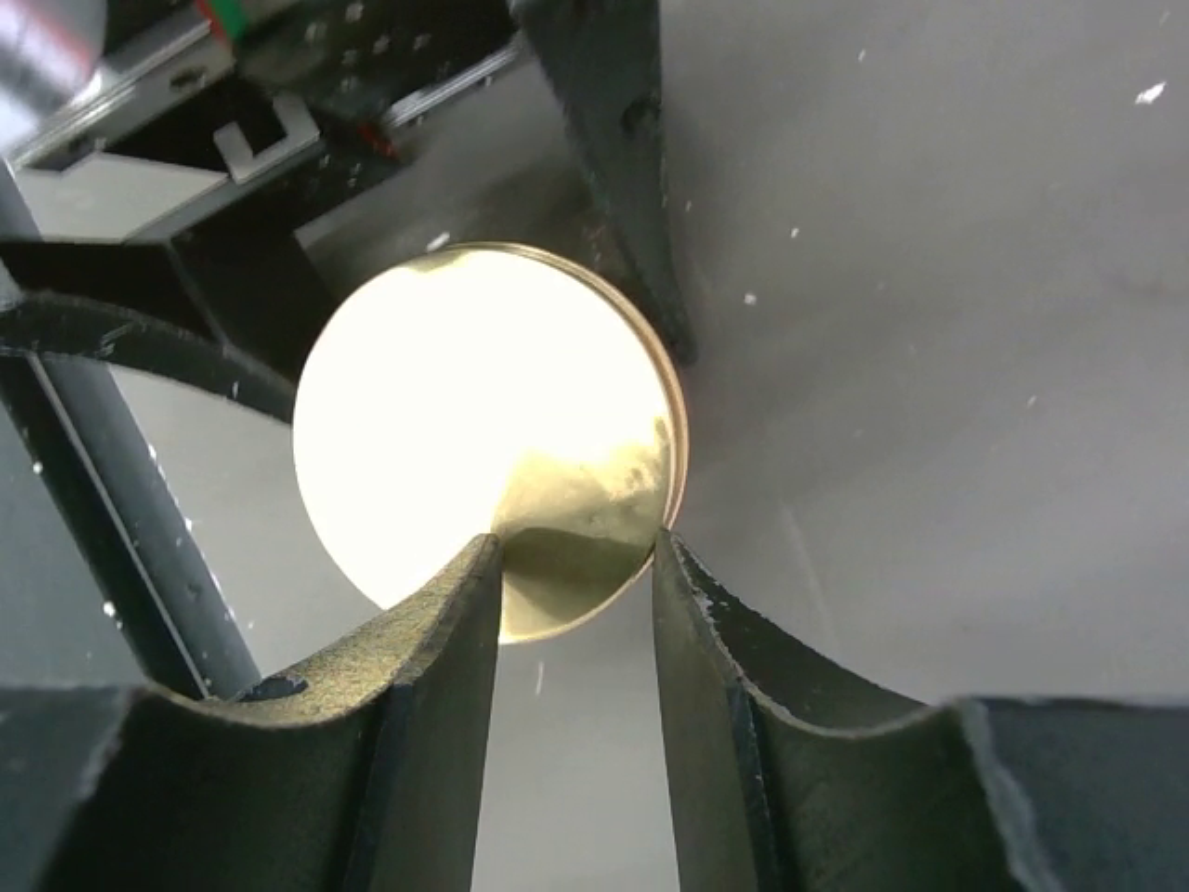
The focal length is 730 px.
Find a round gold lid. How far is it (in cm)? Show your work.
Pixel: (485, 391)
Opposite edges: (301, 383), (680, 492)
Apparent size = sqrt((680 - 301)^2 + (492 - 383)^2) = 394 px
Physical size: about 8.1 cm
Distance = focal length * physical size / apparent size = 730 * 8.1 / 394 = 15.0 cm
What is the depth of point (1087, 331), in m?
0.189
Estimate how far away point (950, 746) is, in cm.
3.3
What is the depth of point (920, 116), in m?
0.185
